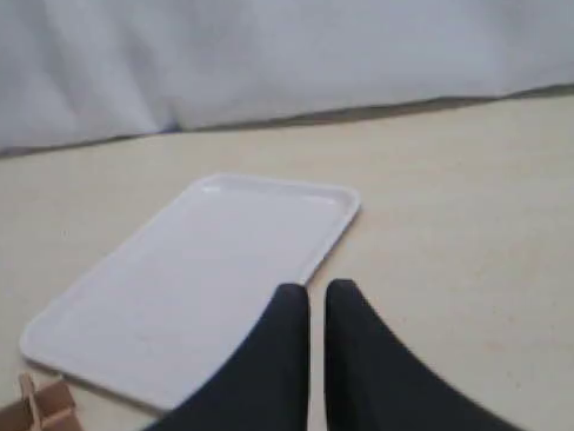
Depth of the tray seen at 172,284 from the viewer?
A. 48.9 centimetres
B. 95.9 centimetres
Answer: A
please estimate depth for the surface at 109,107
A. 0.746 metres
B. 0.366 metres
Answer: A
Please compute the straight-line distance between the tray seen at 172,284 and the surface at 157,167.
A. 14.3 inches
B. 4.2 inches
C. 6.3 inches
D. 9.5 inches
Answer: D
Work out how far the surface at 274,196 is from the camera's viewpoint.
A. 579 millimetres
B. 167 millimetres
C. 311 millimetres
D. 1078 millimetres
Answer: A
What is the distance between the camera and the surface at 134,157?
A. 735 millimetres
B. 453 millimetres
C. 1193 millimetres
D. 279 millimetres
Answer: A
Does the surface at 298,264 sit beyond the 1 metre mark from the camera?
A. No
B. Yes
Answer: A
